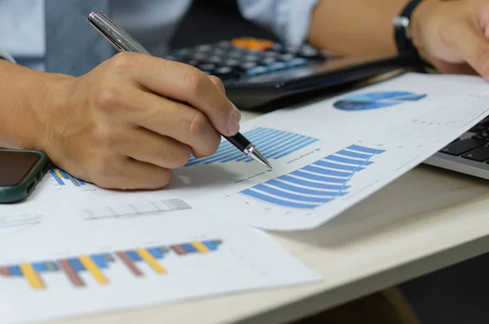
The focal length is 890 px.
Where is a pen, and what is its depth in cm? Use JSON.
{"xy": [134, 46], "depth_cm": 49.2}
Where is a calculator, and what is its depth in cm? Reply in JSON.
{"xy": [278, 69], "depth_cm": 66.6}
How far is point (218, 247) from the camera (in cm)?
40.6
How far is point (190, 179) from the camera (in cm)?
48.3
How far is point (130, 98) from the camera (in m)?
0.450
